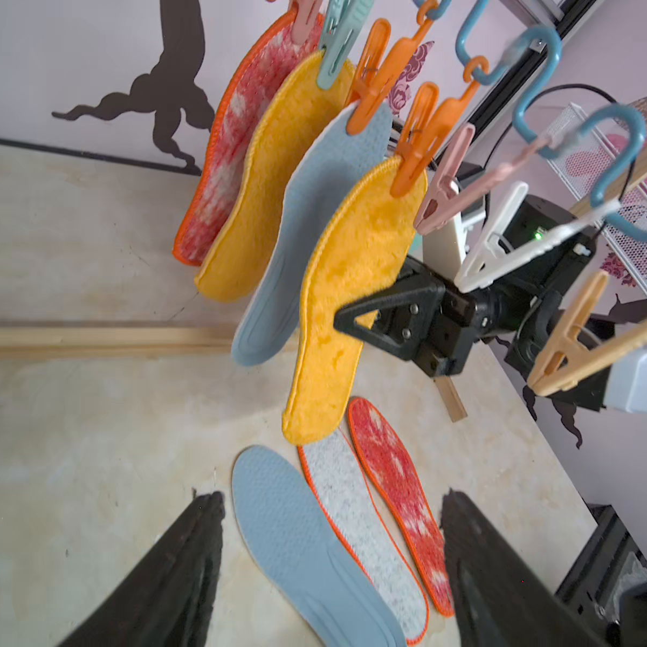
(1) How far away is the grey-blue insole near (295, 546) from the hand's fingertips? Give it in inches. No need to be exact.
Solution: Around 12 in
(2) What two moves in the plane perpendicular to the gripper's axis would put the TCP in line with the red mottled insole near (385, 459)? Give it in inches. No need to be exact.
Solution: Right 3 in / down 11 in
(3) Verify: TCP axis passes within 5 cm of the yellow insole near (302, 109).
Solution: No
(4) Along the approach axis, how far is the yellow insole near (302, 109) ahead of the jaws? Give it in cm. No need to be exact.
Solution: Around 22 cm
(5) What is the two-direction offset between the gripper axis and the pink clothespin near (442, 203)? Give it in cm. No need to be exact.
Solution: Right 7 cm / up 4 cm
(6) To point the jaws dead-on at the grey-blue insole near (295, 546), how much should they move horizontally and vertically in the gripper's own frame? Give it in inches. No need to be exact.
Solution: Left 1 in / down 10 in
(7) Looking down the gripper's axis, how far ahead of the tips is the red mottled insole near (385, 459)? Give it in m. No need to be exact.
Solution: Around 0.27 m
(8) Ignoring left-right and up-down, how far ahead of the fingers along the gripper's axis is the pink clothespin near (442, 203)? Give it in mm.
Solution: Around 173 mm
